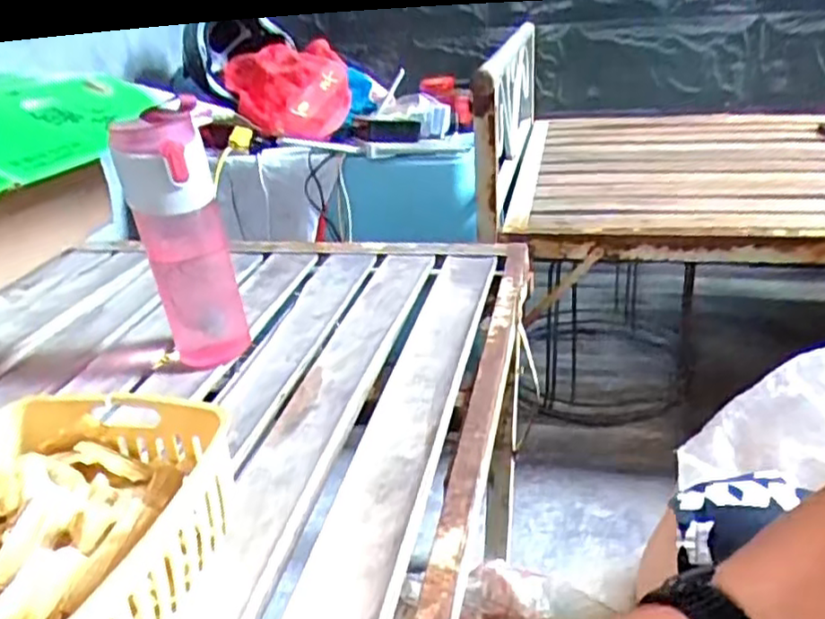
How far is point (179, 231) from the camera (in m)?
0.578
